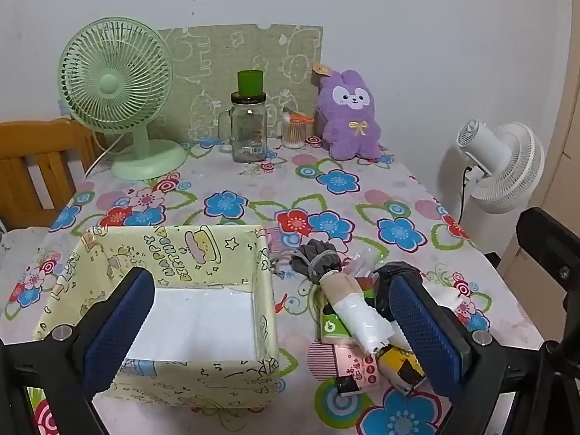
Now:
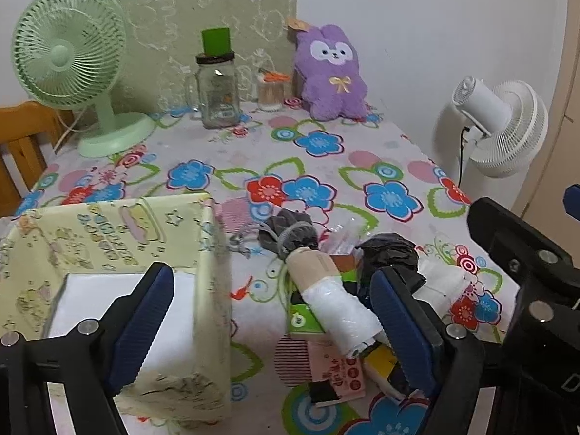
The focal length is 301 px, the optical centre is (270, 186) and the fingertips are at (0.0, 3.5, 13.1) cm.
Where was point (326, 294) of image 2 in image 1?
[353, 306]
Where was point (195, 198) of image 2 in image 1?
[251, 228]
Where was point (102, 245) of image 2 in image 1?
[161, 263]
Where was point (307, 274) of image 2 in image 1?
[338, 291]
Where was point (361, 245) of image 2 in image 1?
[377, 270]
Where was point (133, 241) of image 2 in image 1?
[192, 261]
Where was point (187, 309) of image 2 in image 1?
[244, 317]
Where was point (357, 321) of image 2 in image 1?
[376, 327]
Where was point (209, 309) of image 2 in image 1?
[272, 316]
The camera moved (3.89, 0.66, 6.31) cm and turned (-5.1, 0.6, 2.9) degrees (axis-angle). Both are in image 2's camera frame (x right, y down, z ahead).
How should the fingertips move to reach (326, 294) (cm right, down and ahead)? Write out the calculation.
Same point in image 1: (353, 306)
Lens distortion: too large to triangulate
Depth by eye ≈ 20.5 cm
Right of the camera ≈ 4.1 cm
Down from the camera ≈ 7.8 cm
From the fingertips = (right, down, depth) - fingertips = (4.1, 7.8, 20.5) - (0.0, 3.5, 13.1) = (4.1, 4.3, 7.4) cm
Between the fingers? no
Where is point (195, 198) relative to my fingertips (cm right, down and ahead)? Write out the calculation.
Same point in image 1: (251, 228)
Lens distortion: small
With the camera's turn undone = (251, 228) rotated by (5.1, -0.6, -2.9) degrees = (249, 202)
Disparity in x = 249 - 195 = 54 px
Pixels from centre = 249 - 270 = -21 px
Depth = (focal length · move right - pixels from centre · move ahead) / disparity = (301 · 3.89 - (-21) · 6.31) / 54 = (1170.89 - (-132.51)) / 54 = 1303.4 / 54 = 24.1 cm
Right of the camera = (x - centre x) · depth / focal length = (195 - 270) · 24.1 / 301 = -6.0 cm
Down from the camera = (y - centre y) · depth / focal length = (198 - 186) · 24.1 / 301 = 1.0 cm
From the fingertips = (right, down, depth) - fingertips = (-6.0, 1.0, 24.1) - (0.0, 3.5, 13.1) = (-6.0, -2.5, 11.0) cm
Between the fingers? no
